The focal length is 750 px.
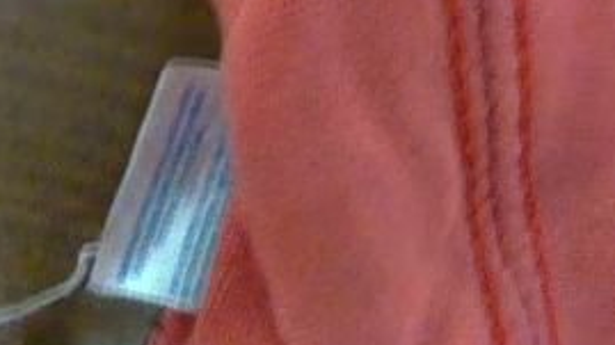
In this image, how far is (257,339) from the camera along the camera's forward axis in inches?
3.64

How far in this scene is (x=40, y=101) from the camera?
94 mm

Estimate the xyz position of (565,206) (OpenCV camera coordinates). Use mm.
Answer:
(29, 4, 81)

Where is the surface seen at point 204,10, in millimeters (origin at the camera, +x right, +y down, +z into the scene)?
(-12, -20, 93)

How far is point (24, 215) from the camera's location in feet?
0.320

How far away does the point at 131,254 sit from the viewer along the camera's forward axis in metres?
0.098

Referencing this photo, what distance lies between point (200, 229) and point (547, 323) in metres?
0.044

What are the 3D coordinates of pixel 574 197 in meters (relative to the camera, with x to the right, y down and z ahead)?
(0.030, 0.003, 0.081)

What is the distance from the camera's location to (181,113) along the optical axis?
9.4cm

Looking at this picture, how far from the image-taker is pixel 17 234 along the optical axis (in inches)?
3.86

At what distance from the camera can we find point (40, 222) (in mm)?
98

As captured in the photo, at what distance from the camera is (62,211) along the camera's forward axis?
98 millimetres

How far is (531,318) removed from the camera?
0.084 metres
